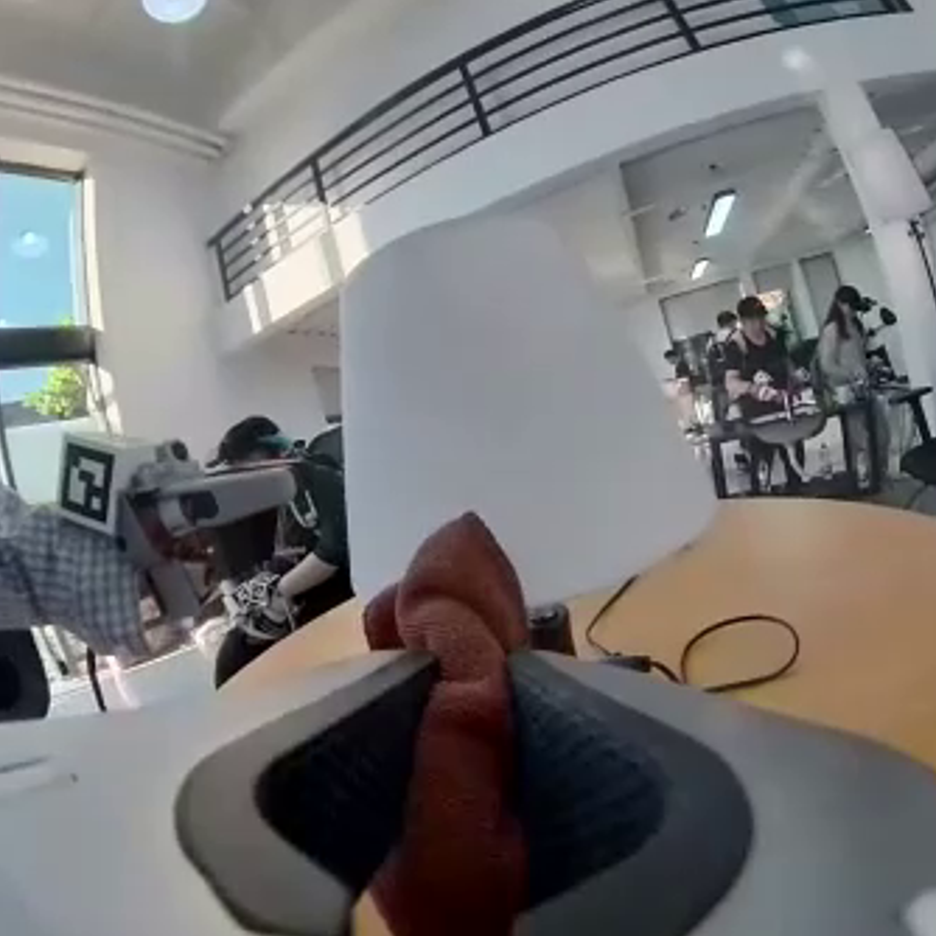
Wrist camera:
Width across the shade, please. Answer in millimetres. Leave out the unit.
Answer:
154
